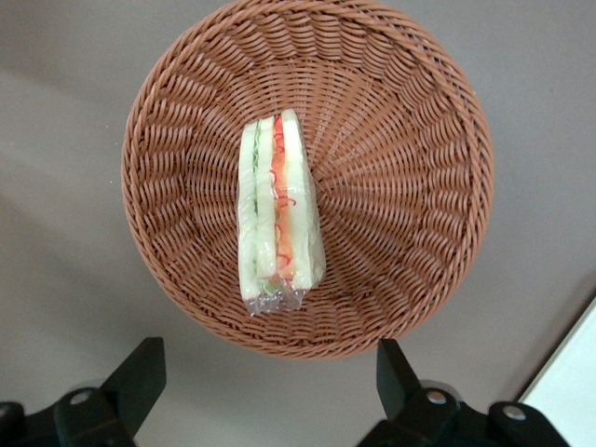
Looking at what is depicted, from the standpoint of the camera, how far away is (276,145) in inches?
10.45

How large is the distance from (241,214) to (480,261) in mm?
231

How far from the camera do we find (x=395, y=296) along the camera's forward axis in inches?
12.46

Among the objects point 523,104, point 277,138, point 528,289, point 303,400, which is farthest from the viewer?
point 303,400

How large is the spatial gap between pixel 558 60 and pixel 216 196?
305 millimetres

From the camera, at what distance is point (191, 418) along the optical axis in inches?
16.79

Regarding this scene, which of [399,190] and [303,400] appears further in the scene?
[303,400]

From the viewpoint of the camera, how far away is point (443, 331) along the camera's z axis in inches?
14.25

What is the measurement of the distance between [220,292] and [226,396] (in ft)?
0.496

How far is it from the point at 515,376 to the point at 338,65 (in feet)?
1.150

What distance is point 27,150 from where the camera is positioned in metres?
0.352

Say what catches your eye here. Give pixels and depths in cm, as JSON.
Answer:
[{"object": "sandwich", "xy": [278, 214], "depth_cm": 24.4}, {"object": "basket", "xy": [410, 185], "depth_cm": 31.1}]

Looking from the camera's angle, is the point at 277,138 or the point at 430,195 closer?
the point at 277,138

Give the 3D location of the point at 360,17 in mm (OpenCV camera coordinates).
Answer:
(41, -142, 241)

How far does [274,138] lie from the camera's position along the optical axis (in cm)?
26.9

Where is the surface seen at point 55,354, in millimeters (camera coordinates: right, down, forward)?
(-287, 147, 420)

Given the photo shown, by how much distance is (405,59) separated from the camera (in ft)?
0.839

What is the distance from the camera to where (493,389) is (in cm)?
37.5
